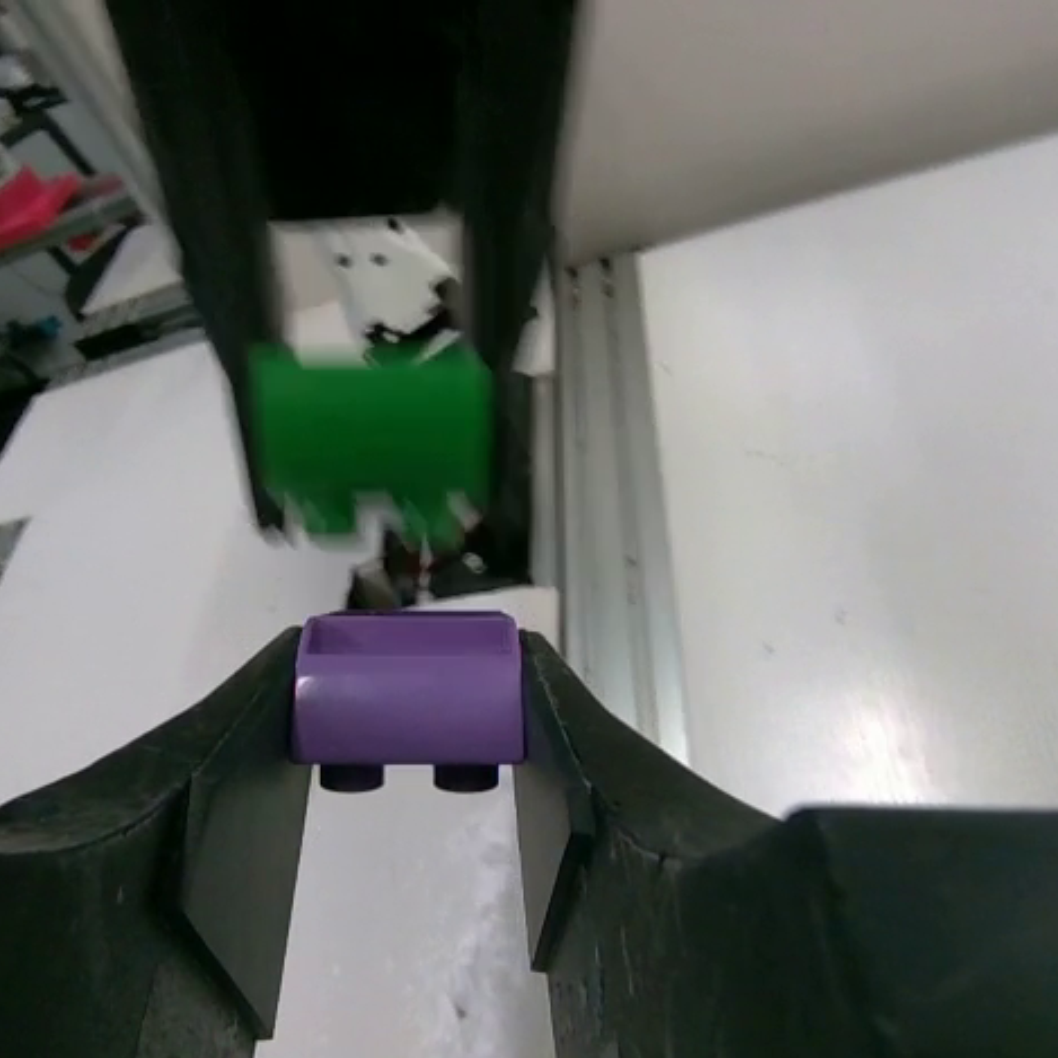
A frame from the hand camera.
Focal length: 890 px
Input: Let me know the length of the purple lego at (395, 686). I need it in m.
Output: 0.031 m
Input: Let's figure out how wide the purple lego at (395, 686) is. I need it in m.
Output: 0.021 m
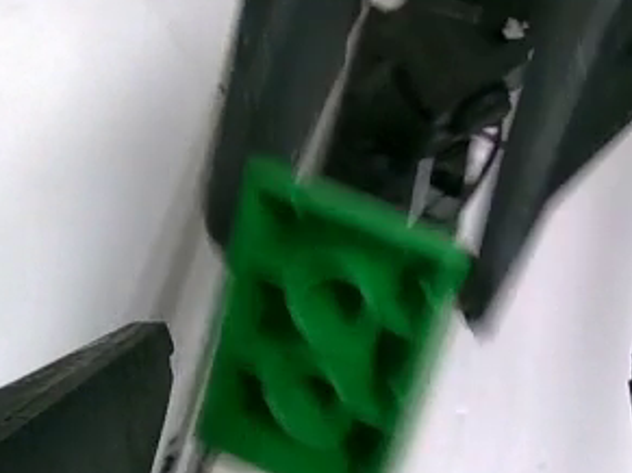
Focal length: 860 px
Input: Let's figure out how wide the green lego at (339, 289) is. I need it in m.
Output: 0.032 m
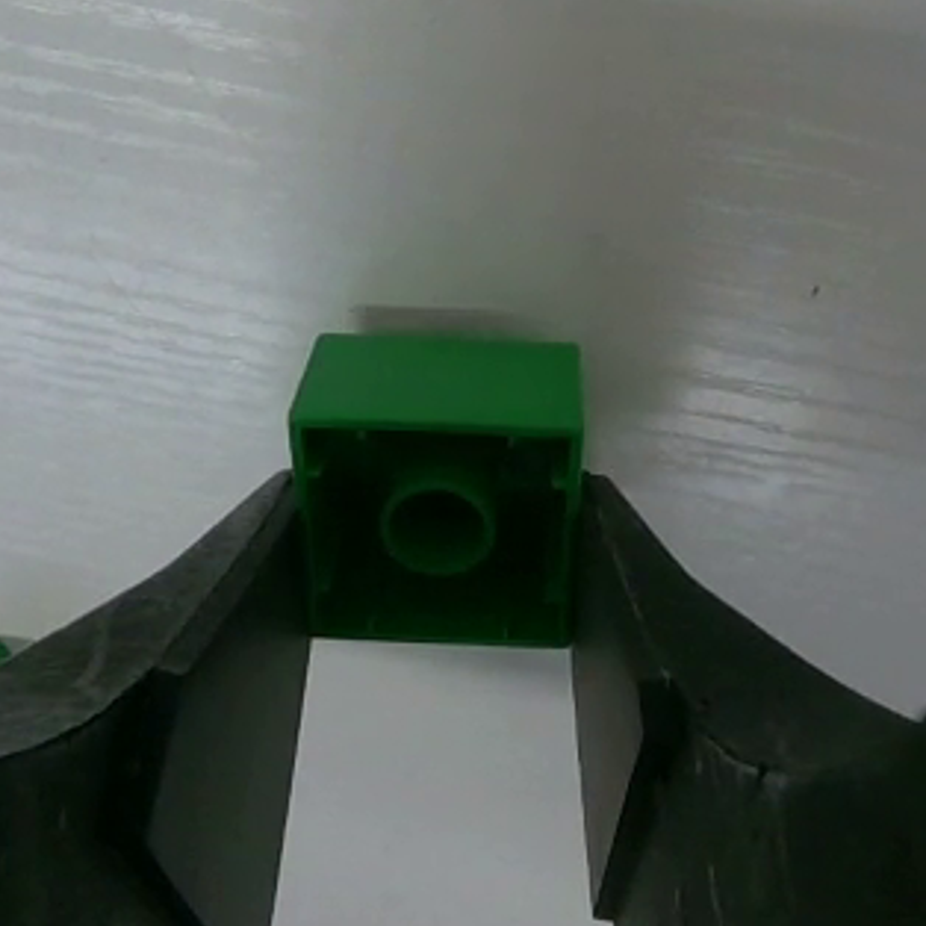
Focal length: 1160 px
Input: Let's figure out how wide the square green brick is. I need it in m.
Output: 0.031 m
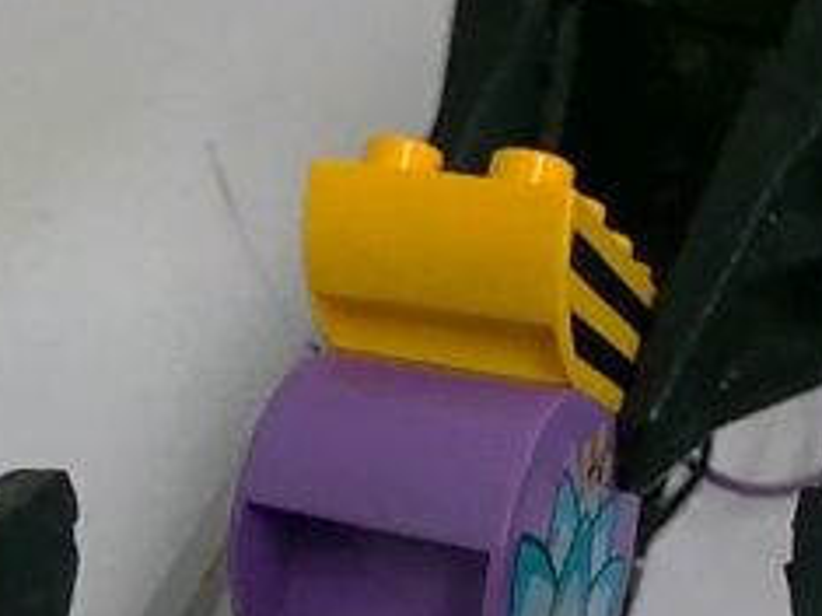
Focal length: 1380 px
Input: Let's figure out how wide the lego at (498, 274) is. I need it in m.
Output: 0.025 m
